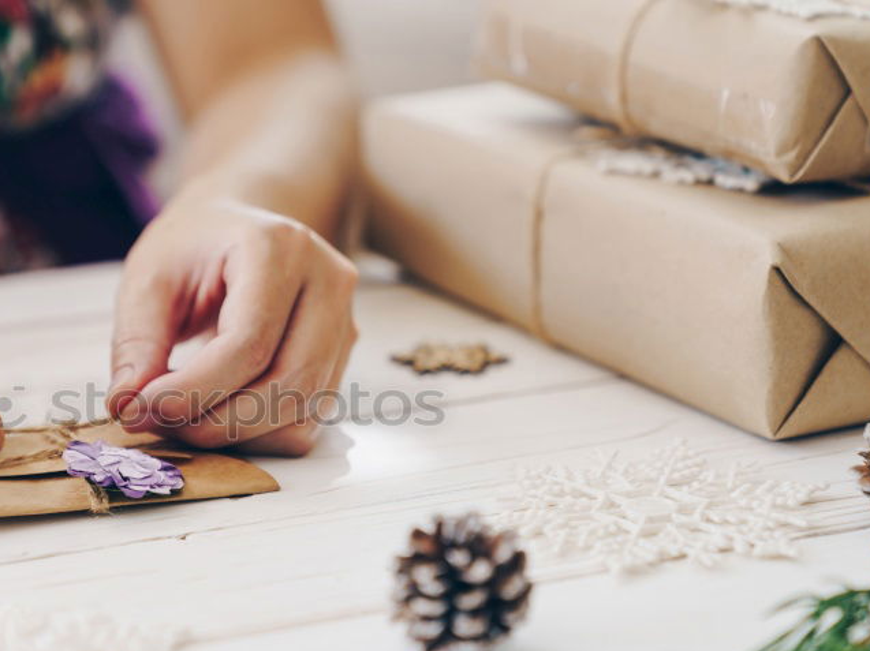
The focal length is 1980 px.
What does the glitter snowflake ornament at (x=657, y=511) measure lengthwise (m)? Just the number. 0.111
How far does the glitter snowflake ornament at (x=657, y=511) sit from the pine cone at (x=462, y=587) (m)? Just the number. 0.126
